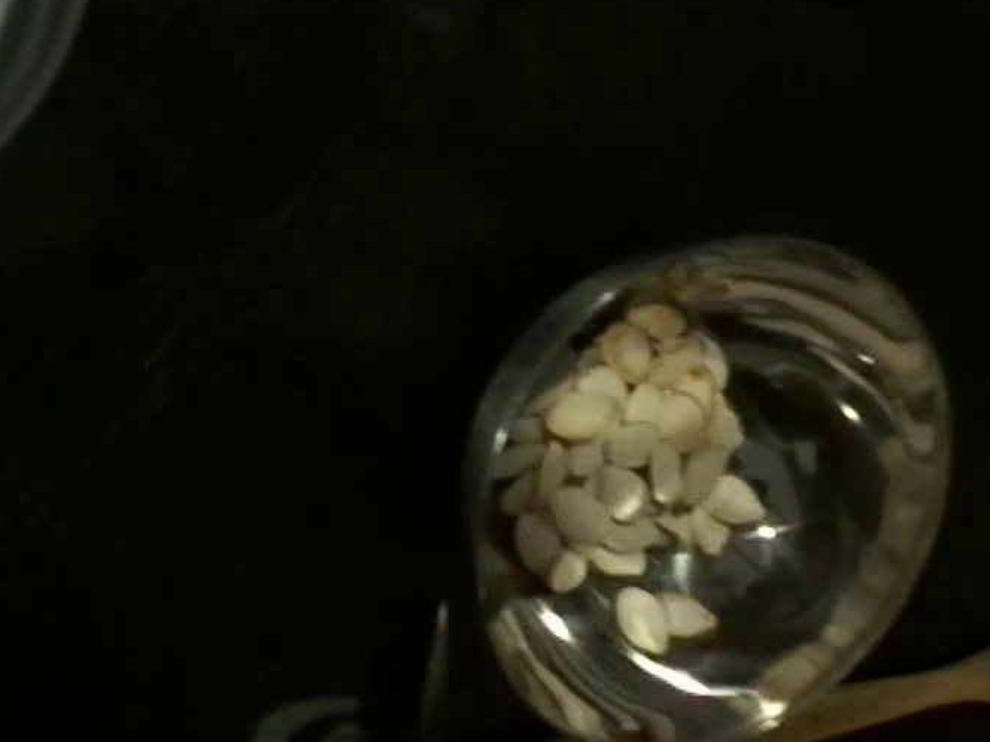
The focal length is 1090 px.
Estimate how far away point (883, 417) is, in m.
0.26
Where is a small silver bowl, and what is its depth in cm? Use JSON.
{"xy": [828, 529], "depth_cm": 27.4}
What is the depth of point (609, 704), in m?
0.26
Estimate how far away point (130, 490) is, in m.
0.25
